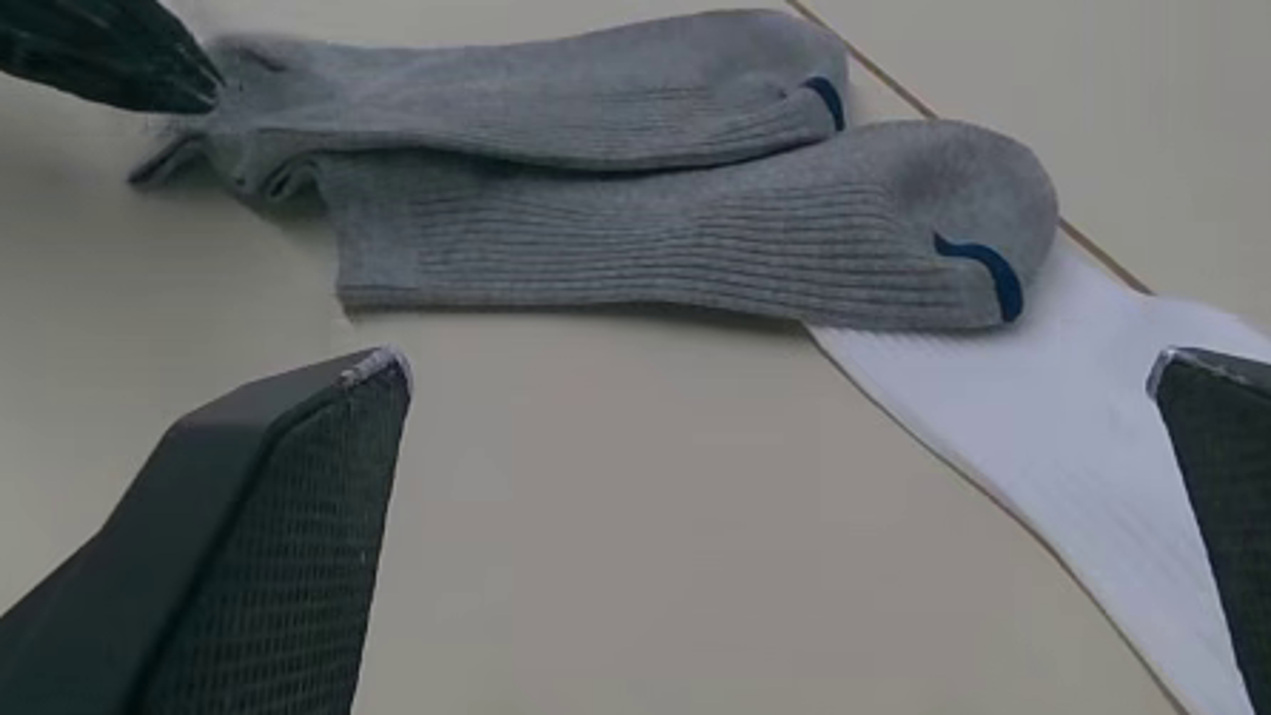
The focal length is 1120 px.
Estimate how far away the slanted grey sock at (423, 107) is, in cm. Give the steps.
True span ≈ 18.1 cm
Edges: (186, 120), (843, 85)
Span in the image = sqrt((843 - 186)^2 + (120 - 85)^2) = 658 px
Depth = focal length * true span / span in the image = 1120 * 18.1 / 658 = 30.8 cm
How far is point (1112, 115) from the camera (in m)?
0.354
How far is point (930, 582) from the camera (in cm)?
21.4
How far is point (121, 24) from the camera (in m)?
0.258
